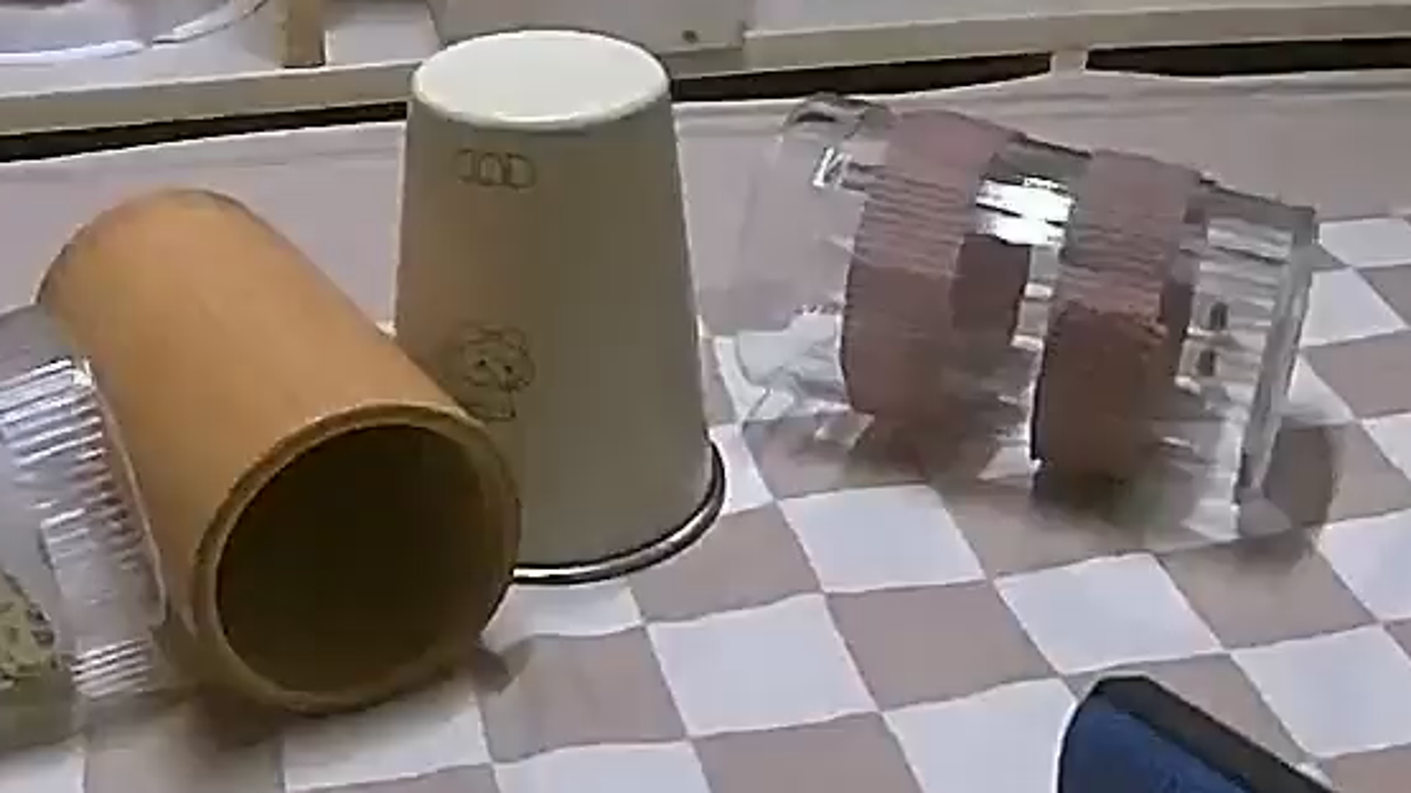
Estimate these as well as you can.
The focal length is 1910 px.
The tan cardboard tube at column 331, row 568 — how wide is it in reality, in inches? 2.4 in
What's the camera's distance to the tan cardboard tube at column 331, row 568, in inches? 15.8 in
